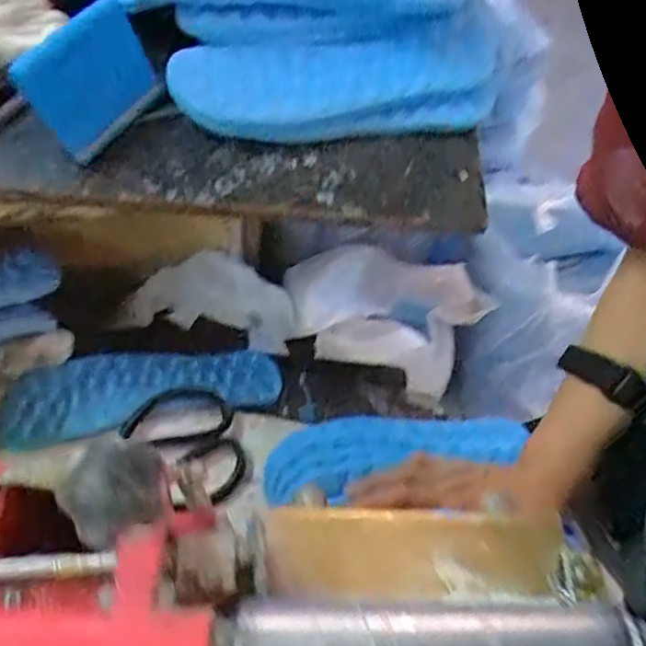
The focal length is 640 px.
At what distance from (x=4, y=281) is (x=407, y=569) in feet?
1.286

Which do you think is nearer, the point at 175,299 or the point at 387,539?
the point at 387,539

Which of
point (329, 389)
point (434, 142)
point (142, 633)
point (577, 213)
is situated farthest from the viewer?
point (577, 213)

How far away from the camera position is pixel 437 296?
1016 mm

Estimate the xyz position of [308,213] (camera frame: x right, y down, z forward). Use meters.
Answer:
(-0.011, -0.082, 0.480)

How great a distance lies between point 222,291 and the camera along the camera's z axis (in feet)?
2.125

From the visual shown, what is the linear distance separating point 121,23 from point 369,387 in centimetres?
39.3

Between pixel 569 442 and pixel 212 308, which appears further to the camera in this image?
pixel 212 308

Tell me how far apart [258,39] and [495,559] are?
0.437 metres

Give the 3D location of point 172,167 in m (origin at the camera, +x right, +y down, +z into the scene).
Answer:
(-0.112, -0.115, 0.479)

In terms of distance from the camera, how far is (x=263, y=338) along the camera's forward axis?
0.660 metres

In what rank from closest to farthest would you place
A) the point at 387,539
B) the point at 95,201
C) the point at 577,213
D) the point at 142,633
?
the point at 142,633 → the point at 387,539 → the point at 95,201 → the point at 577,213

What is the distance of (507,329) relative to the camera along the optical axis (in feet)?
3.088

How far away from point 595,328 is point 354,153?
0.234 m

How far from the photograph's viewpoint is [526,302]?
0.933 meters

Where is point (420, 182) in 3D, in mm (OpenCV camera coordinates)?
(76, -111, 506)

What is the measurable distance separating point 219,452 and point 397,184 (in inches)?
10.50

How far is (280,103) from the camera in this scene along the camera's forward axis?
515mm

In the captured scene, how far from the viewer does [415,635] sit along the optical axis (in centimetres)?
25.4

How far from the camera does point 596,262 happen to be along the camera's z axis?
1039 millimetres

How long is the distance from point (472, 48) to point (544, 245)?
589 millimetres

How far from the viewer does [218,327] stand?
644 mm

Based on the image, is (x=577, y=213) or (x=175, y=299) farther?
(x=577, y=213)
